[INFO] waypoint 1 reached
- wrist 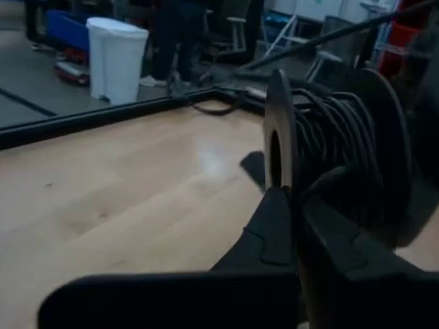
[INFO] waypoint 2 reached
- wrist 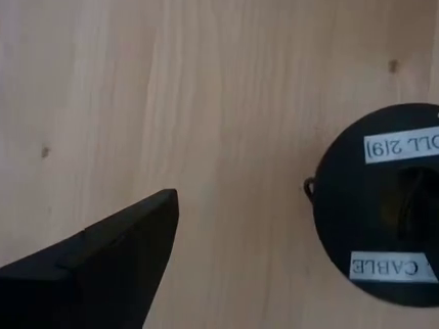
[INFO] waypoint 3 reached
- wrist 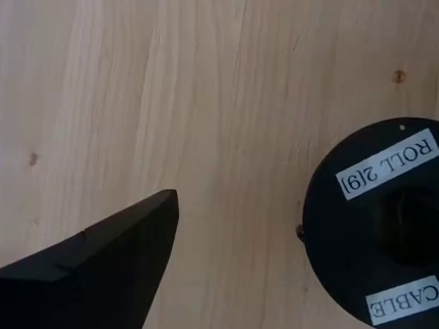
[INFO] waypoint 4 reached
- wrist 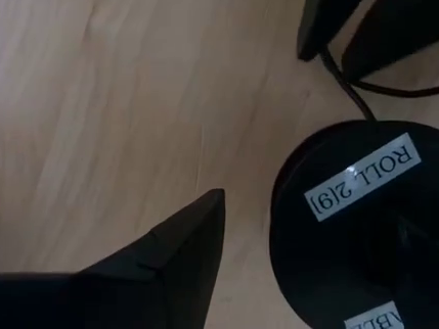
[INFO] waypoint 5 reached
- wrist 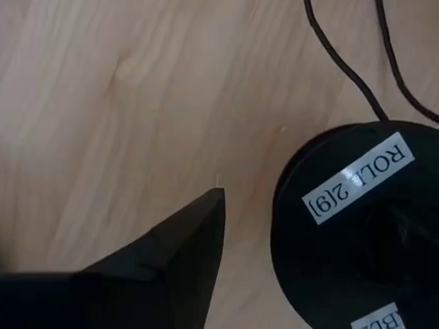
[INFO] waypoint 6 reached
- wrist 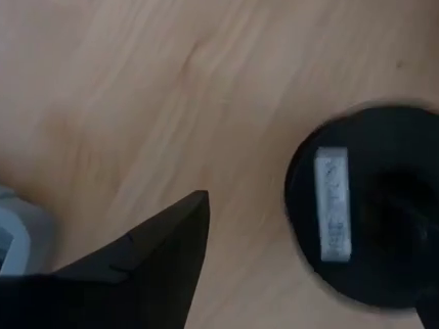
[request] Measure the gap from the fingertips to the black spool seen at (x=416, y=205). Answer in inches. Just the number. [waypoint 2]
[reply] 1.5
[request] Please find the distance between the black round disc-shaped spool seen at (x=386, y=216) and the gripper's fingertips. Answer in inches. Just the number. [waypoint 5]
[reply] 1.2
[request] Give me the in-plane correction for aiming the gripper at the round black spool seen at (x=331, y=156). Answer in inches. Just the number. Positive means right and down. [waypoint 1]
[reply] [0.5, -0.5]
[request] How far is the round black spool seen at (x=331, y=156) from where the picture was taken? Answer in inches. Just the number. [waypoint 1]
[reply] 4.5
